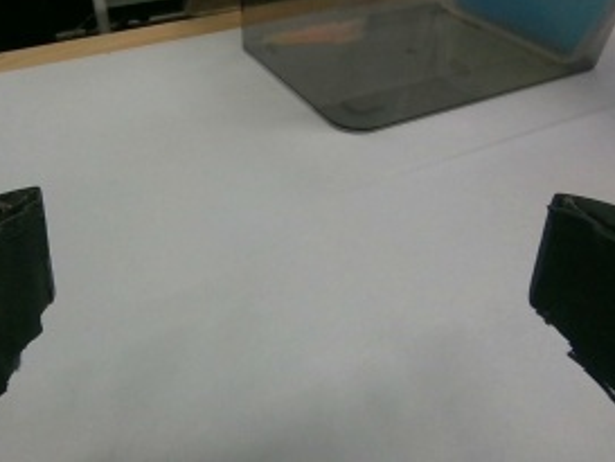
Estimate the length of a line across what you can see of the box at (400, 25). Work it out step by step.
True size: about 25.3 cm
Opposite edges: (244, 25), (611, 25)
Size in the image = 611 - 244 = 367 px
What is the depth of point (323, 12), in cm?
27.4
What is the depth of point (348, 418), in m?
0.161
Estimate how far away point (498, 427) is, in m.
0.157
